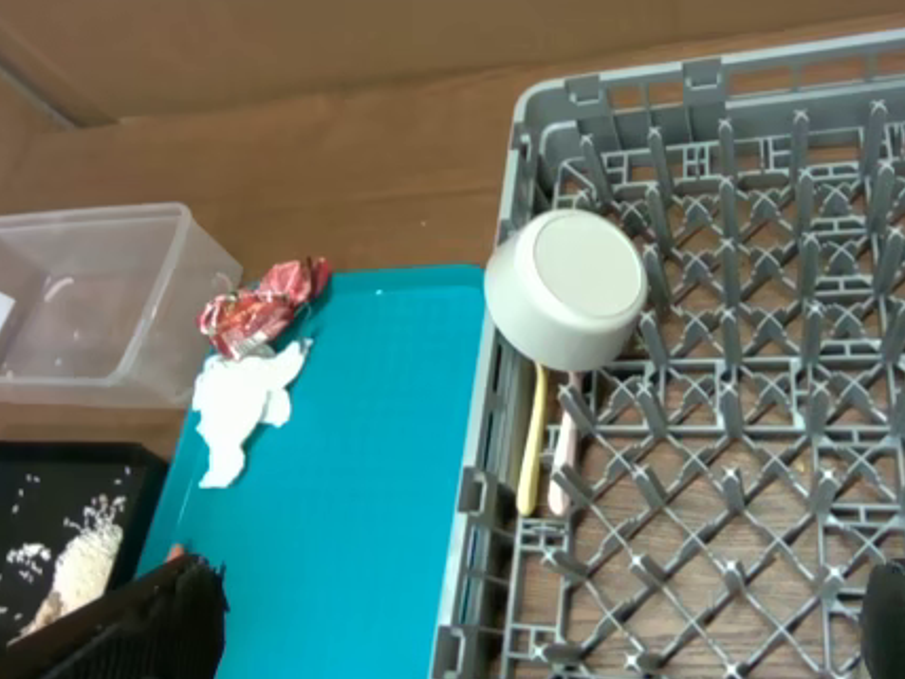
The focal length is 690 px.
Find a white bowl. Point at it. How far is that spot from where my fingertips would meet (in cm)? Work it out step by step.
Where the fingertips would meet: pixel (538, 594), depth ≈ 9.5 cm
White bowl: pixel (563, 269), depth ≈ 45.6 cm
Ahead = object depth - fingertip depth = 45.6 - 9.5 = 36.1 cm
Right of the fingertips ≈ 1.6 cm
Down from the fingertips ≈ -8.3 cm
Total distance = √(ahead² + right² + down²) = √(36.1² + 1.6² + (-8.3)²) = 37.1 cm
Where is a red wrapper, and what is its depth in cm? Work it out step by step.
Pixel: (248, 314)
Opposite edges: (210, 337), (329, 273)
Size in the image = √((329 - 210)² + (337 - 273)²) = 135 px
Physical size ≈ 12.0 cm
Distance = focal length × physical size / size in the image = 690 × 12.0 / 135 = 61.3 cm
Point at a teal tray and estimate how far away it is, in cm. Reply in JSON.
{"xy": [324, 531], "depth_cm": 55.4}
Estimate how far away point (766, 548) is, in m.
0.444
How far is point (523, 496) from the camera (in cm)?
47.7
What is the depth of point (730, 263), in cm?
47.4
